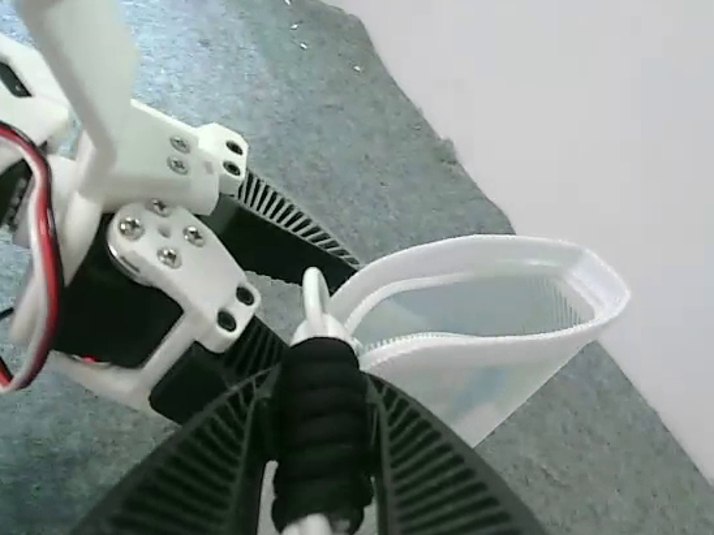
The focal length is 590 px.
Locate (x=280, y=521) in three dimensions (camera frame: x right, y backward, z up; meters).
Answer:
(-0.014, -0.105, -0.045)

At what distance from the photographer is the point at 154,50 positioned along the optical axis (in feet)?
1.785

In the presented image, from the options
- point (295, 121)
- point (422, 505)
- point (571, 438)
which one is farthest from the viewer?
point (295, 121)

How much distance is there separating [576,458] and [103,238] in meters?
0.400

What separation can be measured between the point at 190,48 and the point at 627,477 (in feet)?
1.756

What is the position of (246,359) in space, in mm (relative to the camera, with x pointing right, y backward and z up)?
(-29, -156, -25)

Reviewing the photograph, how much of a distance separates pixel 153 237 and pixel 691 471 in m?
0.499

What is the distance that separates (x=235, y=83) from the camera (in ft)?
1.849

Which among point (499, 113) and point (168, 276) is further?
point (499, 113)

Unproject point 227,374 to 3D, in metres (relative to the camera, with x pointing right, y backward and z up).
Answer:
(-0.033, -0.150, -0.027)

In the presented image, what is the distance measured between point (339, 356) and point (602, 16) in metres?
0.501

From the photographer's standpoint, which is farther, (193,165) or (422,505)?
(193,165)

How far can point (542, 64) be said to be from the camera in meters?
0.559

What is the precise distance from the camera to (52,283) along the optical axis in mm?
132

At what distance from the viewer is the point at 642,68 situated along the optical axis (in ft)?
1.608

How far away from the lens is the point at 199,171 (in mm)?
159

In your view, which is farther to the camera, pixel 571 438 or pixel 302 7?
pixel 302 7

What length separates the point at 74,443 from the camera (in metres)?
0.301

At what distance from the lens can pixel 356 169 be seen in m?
0.556

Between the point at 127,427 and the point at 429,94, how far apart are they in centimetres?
50.0

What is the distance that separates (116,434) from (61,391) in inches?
1.48

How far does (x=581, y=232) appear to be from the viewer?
1.798ft

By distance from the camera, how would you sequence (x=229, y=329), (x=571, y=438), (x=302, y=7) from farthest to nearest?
(x=302, y=7), (x=571, y=438), (x=229, y=329)
